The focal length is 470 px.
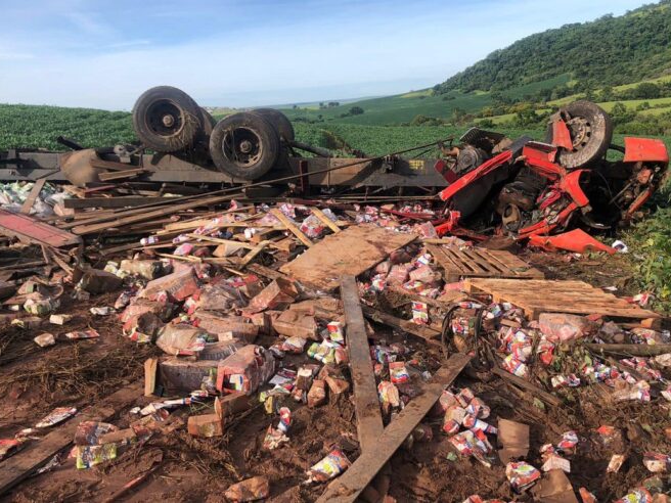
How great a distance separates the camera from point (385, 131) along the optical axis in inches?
1305

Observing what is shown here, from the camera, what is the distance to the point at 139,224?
23.9 ft

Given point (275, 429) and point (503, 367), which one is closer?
point (275, 429)

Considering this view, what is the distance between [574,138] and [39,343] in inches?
294

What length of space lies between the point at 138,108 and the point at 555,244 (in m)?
6.97

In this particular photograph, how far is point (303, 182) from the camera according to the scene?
828cm

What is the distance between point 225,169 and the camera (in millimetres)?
7879

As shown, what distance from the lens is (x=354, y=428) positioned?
318 centimetres

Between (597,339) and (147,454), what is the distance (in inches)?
154

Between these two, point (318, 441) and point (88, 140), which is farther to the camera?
point (88, 140)

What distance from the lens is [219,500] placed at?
2594 mm

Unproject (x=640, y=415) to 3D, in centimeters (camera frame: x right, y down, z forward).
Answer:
(227, 122, 340)

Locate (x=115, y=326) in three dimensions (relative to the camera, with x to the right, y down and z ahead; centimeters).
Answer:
(-219, 75, 479)

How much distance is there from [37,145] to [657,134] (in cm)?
3918

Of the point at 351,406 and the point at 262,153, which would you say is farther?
the point at 262,153

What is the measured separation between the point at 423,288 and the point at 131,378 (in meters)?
3.24

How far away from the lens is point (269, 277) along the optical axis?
5.67 metres

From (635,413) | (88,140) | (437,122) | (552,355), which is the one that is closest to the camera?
(635,413)

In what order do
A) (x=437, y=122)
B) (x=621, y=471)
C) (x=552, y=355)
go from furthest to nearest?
(x=437, y=122), (x=552, y=355), (x=621, y=471)

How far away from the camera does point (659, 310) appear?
5066 millimetres

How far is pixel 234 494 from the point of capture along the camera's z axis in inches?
102

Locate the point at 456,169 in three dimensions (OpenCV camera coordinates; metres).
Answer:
(2.10, -1.42, 8.05)

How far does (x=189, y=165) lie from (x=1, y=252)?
121 inches
